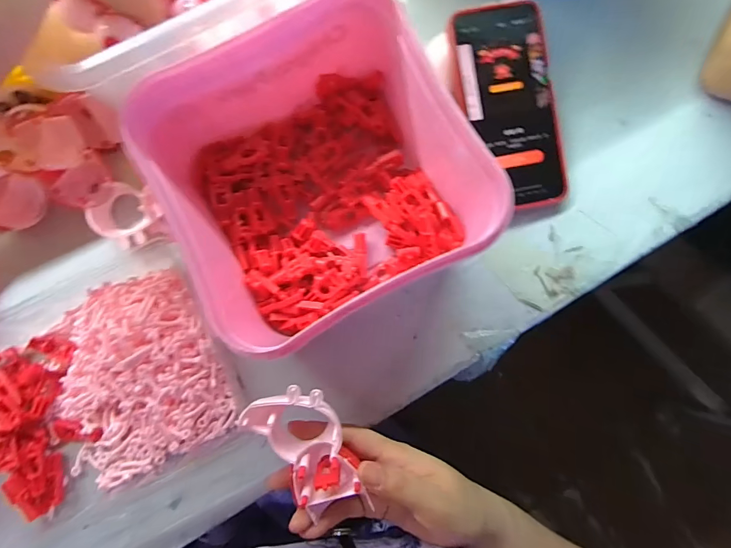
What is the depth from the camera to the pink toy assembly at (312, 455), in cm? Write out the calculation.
Edges: (291, 384), (370, 507)
Physical size parallel to the image plane ≈ 9.6 cm
Apparent size = sqrt((370 - 291)^2 + (507 - 384)^2) = 146 px
Focal length ≈ 400 px
Distance = focal length * physical size / apparent size = 400 * 9.6 / 146 = 26.3 cm
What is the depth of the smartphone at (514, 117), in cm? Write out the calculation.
Edges: (488, 5), (522, 208)
Physical size parallel to the image plane ≈ 16.9 cm
Apparent size = sqrt((522 - 488)^2 + (208 - 5)^2) = 206 px
Distance = focal length * physical size / apparent size = 400 * 16.9 / 206 = 32.8 cm
